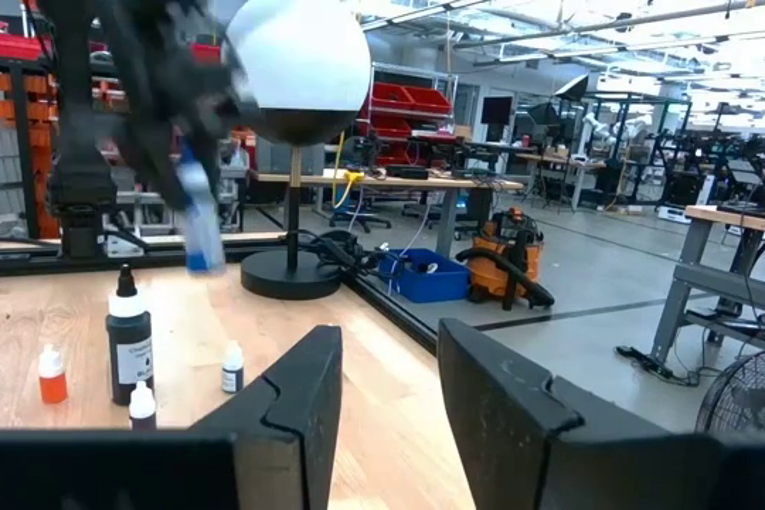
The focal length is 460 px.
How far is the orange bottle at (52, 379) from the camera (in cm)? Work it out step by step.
Actual size ≈ 5.0 cm
Endpoints: (49, 344), (54, 402)
Size in the image = √((54 − 49)² + (402 − 344)²) = 58 px
Distance = focal length × actual size ÷ size in the image = 460 × 5.0 ÷ 58 = 39.7 cm
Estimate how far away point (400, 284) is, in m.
2.794
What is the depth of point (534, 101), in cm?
531.7
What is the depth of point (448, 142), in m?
3.842
